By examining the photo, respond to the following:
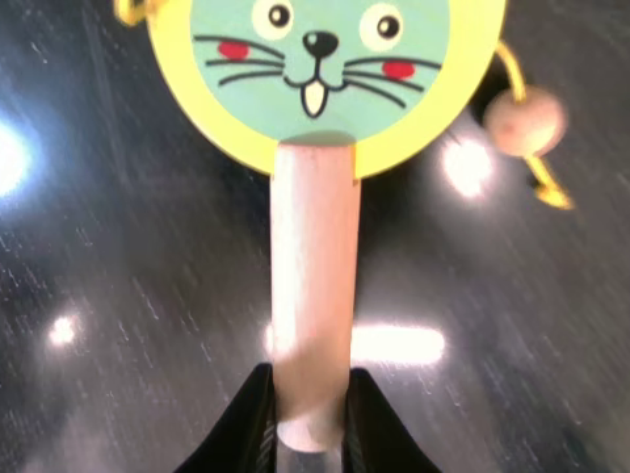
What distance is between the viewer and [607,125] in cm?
7.8

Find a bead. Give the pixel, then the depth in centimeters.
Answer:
(524,118), 7.4 centimeters

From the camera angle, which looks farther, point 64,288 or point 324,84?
point 64,288

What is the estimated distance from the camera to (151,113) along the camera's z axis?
0.259ft

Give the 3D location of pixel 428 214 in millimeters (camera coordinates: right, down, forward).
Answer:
(23, -4, 88)

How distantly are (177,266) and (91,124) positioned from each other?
33 millimetres

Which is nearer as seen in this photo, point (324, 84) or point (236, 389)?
point (324, 84)

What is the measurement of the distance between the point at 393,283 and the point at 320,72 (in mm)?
50

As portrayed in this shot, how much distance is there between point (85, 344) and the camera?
0.354 ft

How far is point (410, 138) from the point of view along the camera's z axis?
0.07 metres

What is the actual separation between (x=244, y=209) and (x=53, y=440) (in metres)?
0.10

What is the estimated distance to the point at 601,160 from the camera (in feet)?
0.27

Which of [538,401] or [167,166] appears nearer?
[167,166]

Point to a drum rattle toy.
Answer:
[327, 66]

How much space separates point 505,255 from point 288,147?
54 millimetres

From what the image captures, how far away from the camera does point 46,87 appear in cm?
7.7

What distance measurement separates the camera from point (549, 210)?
0.09 meters

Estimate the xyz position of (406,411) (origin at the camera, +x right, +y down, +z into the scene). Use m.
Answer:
(0.025, 0.048, 0.117)

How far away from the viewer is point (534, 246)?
0.296ft
